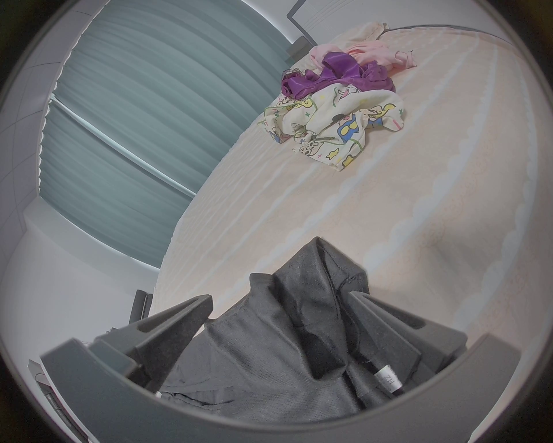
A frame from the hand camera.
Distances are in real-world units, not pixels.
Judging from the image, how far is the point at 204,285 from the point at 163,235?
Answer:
I get 1.957 m.
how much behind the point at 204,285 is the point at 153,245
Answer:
Close to 1.439 m.
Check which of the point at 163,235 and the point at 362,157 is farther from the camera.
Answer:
The point at 163,235 is further.
